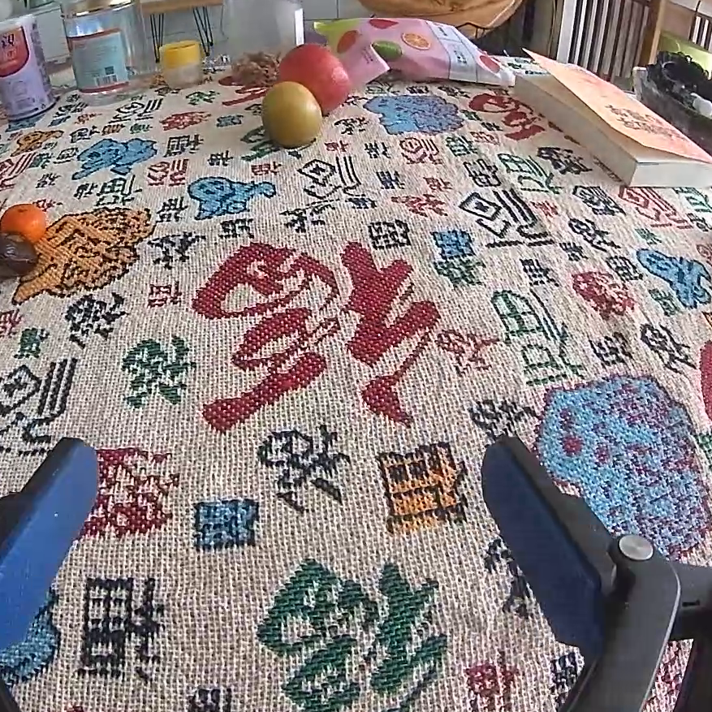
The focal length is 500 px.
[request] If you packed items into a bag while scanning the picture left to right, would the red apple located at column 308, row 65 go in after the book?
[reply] no
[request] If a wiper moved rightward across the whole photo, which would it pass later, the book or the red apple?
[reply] the book
